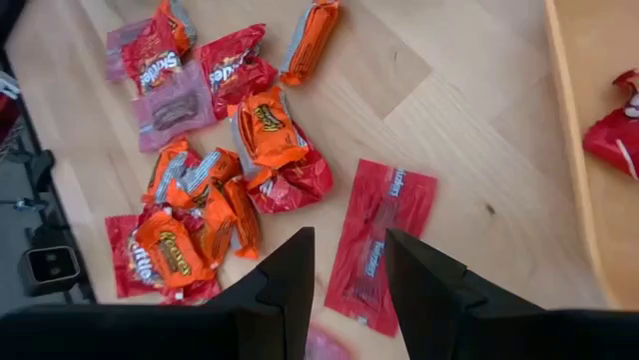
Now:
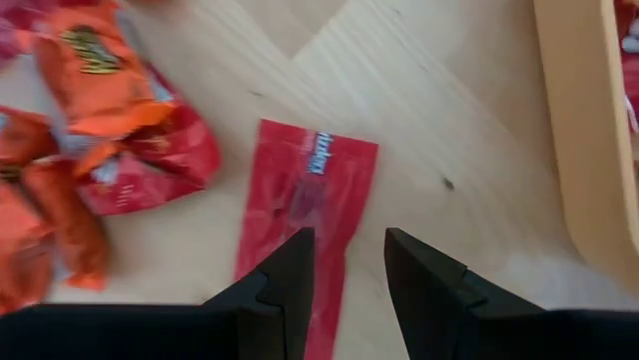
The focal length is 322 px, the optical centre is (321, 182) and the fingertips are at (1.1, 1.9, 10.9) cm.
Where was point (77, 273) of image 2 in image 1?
[244, 247]
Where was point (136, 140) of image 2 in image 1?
[285, 169]
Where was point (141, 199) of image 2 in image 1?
[284, 204]
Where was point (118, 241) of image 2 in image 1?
[266, 230]
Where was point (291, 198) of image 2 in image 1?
[376, 212]
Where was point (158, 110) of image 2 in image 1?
[298, 152]
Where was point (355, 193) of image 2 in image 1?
[420, 211]
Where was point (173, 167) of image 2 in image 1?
[304, 186]
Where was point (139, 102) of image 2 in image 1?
[289, 147]
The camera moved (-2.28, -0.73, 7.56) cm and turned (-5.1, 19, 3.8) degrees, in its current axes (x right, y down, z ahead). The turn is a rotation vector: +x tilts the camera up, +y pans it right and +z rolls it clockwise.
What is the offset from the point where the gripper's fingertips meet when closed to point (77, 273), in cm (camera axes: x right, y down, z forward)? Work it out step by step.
Same point in image 1: (244, 247)
Lens distortion: too large to triangulate
Estimated depth ≈ 15.4 cm
Right of the camera = (x - centre x) × depth / focal length = (77 - 321) × 15.4 / 322 = -11.7 cm
Down from the camera = (y - centre y) × depth / focal length = (273 - 182) × 15.4 / 322 = 4.4 cm
Offset = (right, down, depth) - fingertips = (-11.7, 4.4, 15.4) - (1.1, 1.9, 10.9) = (-12.8, 2.5, 4.5) cm
Is that point where the fingertips would close? no
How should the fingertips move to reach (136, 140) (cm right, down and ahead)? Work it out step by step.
Same point in image 1: (285, 169)
Lens distortion: small
Corrected for the turn = (285, 169) rotated by (5.1, -19, -3.8) degrees = (166, 144)
Shift in x = 166 - 136 = 30 px
Pixels from centre = 166 - 321 = -155 px
Depth = (focal length × move right - pixels from centre × move ahead) / shift = (322 × (-2.28) - (-155) × 7.56) / 30 = (-734.16 - (-1171.8)) / 30 = 437.64 / 30 = 14.6 cm
Right of the camera = (x - centre x) × depth / focal length = (136 - 321) × 14.6 / 322 = -8.4 cm
Down from the camera = (y - centre y) × depth / focal length = (140 - 182) × 14.6 / 322 = -1.9 cm
Offset = (right, down, depth) - fingertips = (-8.4, -1.9, 14.6) - (1.1, 1.9, 10.9) = (-9.5, -3.8, 3.7) cm
Is that point where the fingertips would close? no
